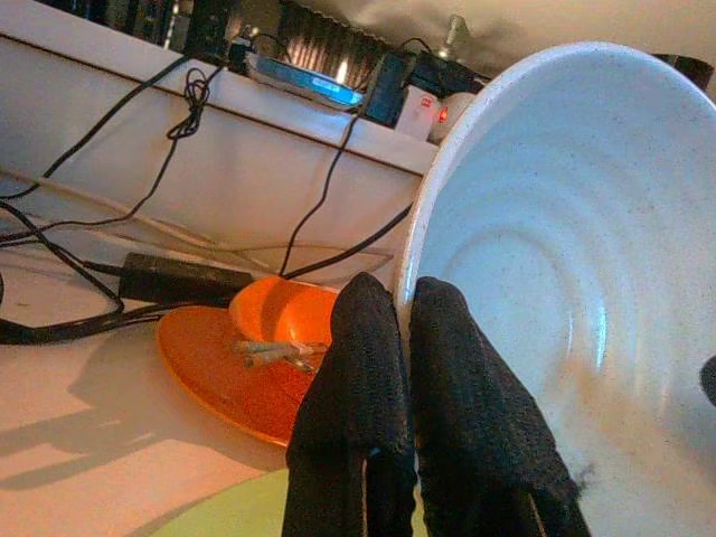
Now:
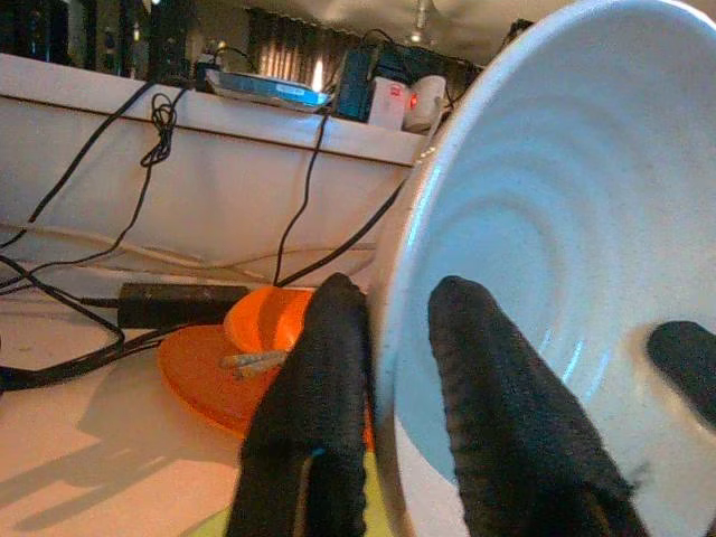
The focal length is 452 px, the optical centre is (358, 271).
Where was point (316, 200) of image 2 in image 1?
[333, 198]
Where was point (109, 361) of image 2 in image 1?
[107, 329]
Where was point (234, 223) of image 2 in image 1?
[248, 208]
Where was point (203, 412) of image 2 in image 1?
[198, 393]
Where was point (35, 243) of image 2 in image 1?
[46, 199]
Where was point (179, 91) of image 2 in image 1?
[215, 69]
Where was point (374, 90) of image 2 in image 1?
[405, 97]
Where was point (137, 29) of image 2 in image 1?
[177, 3]
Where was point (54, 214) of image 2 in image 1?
[70, 173]
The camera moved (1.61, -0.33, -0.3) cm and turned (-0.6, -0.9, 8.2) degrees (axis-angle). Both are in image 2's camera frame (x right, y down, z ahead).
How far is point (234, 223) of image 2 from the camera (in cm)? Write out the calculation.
Match in image 1: (248, 208)
Lens distortion: small
With the camera's turn undone = (248, 208) rotated by (0.6, 0.9, -8.2) degrees = (247, 219)
Parallax in x = 247 - 234 = 13 px
Pixels from centre = 247 - 358 = -111 px
Depth = (focal length · move right - pixels from centre · move ahead) / parallax = (452 · 1.61 - (-111) · (-0.3)) / 13 = (727.72 - 33.3) / 13 = 694.42 / 13 = 53.4 cm
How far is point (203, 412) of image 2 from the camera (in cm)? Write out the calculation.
Match in image 1: (198, 393)
Lens distortion: small
With the camera's turn undone = (198, 393) rotated by (0.6, 0.9, -8.2) degrees = (225, 408)
Parallax in x = 225 - 203 = 22 px
Pixels from centre = 225 - 358 = -133 px
Depth = (focal length · move right - pixels from centre · move ahead) / parallax = (452 · 1.61 - (-133) · (-0.3)) / 22 = (727.72 - 39.9) / 22 = 687.82 / 22 = 31.3 cm
